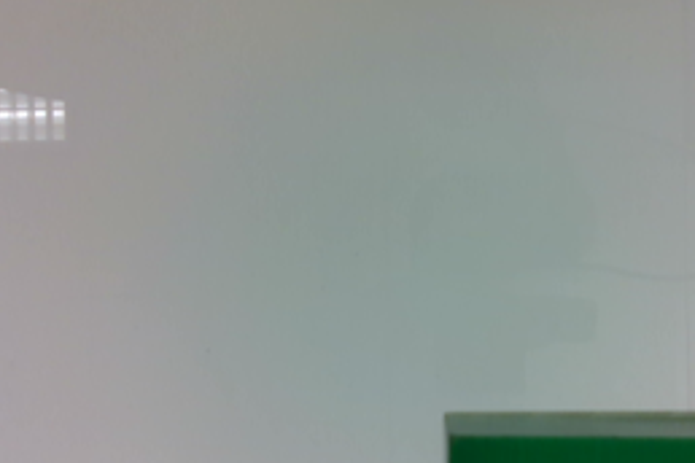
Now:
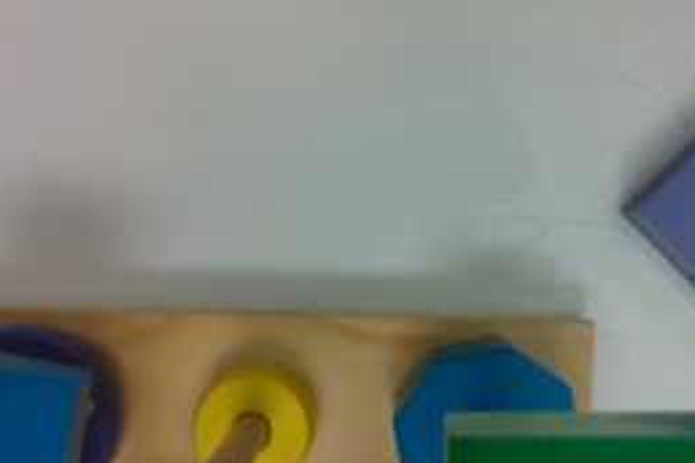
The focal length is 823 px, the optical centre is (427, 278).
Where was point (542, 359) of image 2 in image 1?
out of view
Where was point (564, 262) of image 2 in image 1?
out of view
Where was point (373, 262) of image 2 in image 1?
out of view
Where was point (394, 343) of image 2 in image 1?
out of view
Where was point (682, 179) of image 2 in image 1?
out of view
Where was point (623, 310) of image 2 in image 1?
out of view
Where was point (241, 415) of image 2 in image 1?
out of view
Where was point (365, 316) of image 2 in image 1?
out of view
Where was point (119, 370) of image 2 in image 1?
out of view
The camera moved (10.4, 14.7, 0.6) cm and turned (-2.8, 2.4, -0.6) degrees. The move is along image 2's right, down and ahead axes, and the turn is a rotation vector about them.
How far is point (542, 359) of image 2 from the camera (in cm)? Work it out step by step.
Same point in image 1: out of view, so can't triangulate
Depth by eye ≈ 34.6 cm
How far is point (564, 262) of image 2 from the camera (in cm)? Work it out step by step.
Same point in image 1: out of view, so can't triangulate
Depth by eye ≈ 36.1 cm
